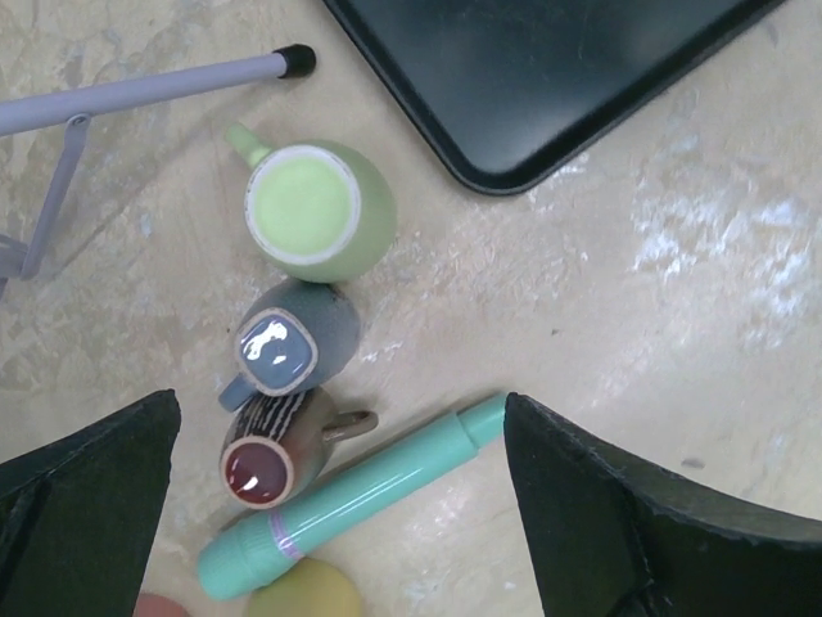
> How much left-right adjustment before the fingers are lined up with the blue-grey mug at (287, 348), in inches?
About 1.4 in left.
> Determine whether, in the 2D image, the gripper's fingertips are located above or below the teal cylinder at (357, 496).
In the 2D image, the gripper's fingertips are above the teal cylinder at (357, 496).
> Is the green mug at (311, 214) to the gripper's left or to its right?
Left, as far as I can tell.
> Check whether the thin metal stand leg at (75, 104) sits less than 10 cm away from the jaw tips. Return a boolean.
False
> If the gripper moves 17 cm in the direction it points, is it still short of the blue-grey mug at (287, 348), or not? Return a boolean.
False
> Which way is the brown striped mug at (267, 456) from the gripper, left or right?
Left for the brown striped mug at (267, 456).
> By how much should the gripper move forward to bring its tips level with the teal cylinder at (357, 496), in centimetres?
Roughly 6.5 cm.
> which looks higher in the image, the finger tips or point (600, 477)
The finger tips are higher in the image.
